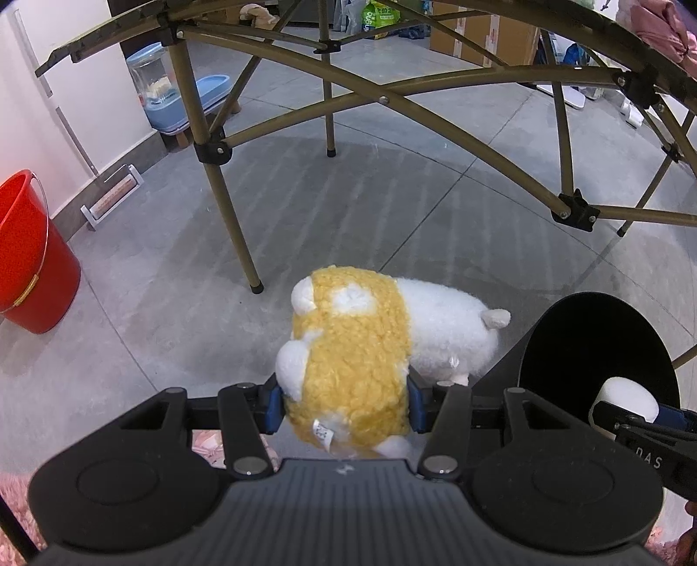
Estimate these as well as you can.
Relative to the camera, the black bin located at x=566, y=348 sits at a depth of 32.4 cm.
From the lens, the yellow-and-white plush toy located at x=362, y=348 is about 12.3 cm away.
Looking through the camera, the surface at x=194, y=88 is about 25.6 cm away.
The camera sees the surface at x=415, y=380 at a depth of 11.8 cm.
The direct distance between the yellow-and-white plush toy located at x=362, y=348 and the surface at x=256, y=412 works out to 4.7 cm.
Measured in 3D, the distance from the surface at x=302, y=207 to the black bin located at x=566, y=348 is 57.8 cm.
Judging by eye, the surface at x=302, y=207 is 69.5 cm from the camera.
Seen from the camera, the surface at x=256, y=412 lies at a depth of 9.6 cm.
